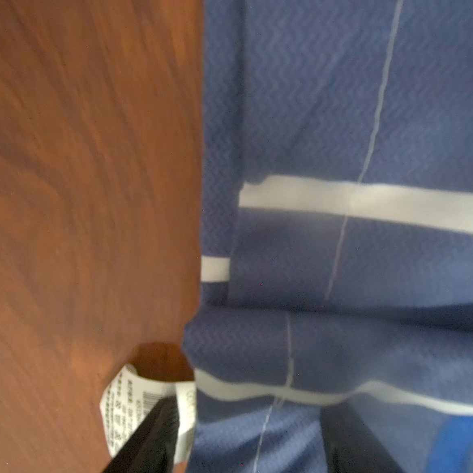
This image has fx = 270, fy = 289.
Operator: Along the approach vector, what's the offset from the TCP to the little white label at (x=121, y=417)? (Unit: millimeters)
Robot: 9
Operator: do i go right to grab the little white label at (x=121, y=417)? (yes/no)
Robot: no
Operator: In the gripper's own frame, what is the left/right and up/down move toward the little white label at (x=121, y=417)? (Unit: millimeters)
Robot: 56 to the left / 25 down
